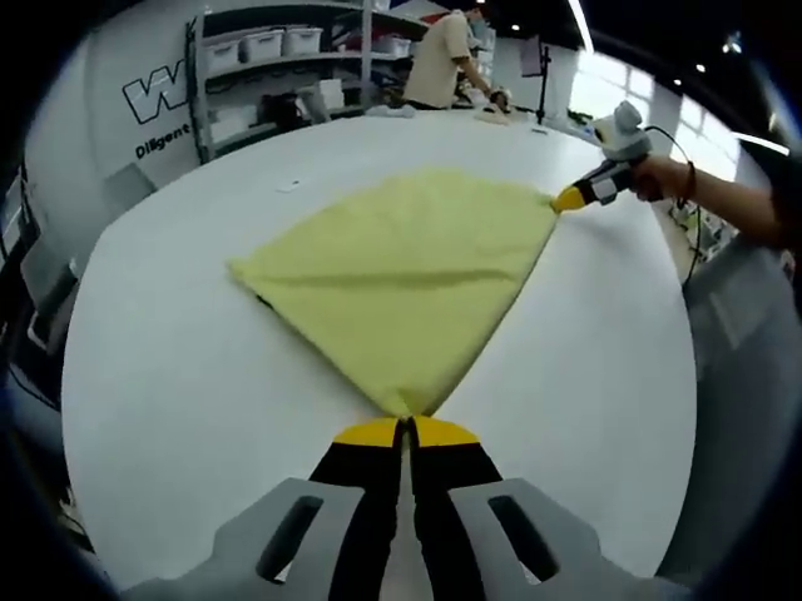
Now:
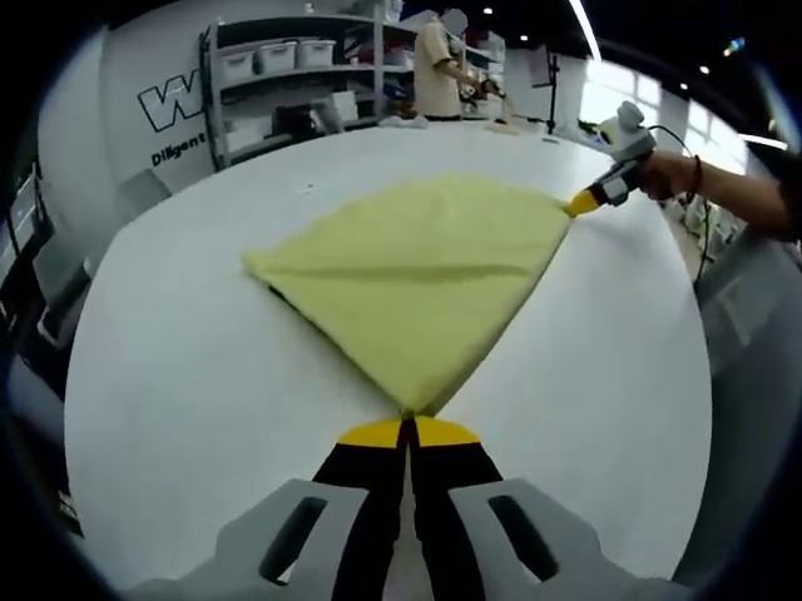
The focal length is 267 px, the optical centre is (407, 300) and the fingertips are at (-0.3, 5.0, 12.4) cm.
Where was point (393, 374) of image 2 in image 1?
[381, 384]
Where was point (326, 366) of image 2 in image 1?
[317, 375]
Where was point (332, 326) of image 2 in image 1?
[319, 335]
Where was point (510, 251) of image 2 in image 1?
[496, 254]
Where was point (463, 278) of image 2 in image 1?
[449, 283]
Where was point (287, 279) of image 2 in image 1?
[273, 288]
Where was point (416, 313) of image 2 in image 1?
[405, 320]
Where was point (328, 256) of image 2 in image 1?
[316, 261]
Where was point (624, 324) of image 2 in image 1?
[609, 326]
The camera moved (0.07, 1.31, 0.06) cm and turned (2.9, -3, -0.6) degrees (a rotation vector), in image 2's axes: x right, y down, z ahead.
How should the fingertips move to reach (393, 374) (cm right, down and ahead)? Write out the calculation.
Match in image 1: (381, 384)
Lens distortion: small
With the camera's turn undone = (381, 384) rotated by (-2.9, 3, 0.6) degrees = (394, 399)
Parallax in y = 399 − 374 = 25 px
Pixels from centre = 399 − 300 = 99 px
Depth = (focal length × move down − pixels from centre × move ahead) ÷ parallax = (267 × 1.31 − 99 × 0.06) ÷ 25 = (349.77 − 5.94) ÷ 25 = 343.83 ÷ 25 = 13.8 cm
Right of the camera = (x − centre x) × depth ÷ focal length = (393 − 407) × 13.8 ÷ 267 = -0.7 cm
Down from the camera = (y − centre y) × depth ÷ focal length = (374 − 300) × 13.8 ÷ 267 = 3.8 cm
Offset = (right, down, depth) − fingertips = (-0.7, 3.8, 13.8) − (-0.3, 5.0, 12.4) = (-0.4, -1.2, 1.4) cm
Would closing now pinch that exact spot? maybe
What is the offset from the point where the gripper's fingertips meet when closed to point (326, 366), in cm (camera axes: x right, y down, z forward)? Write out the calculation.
Match in image 1: (317, 375)
Lens distortion: too large to triangulate
Depth ≈ 15.0 cm
Right of the camera ≈ -4.8 cm
Down from the camera ≈ 3.9 cm
Offset = (right, down, depth) − fingertips = (-4.8, 3.9, 15.0) − (-0.3, 5.0, 12.4) = (-4.5, -1.1, 2.6) cm
Would closing now pinch that exact spot? no
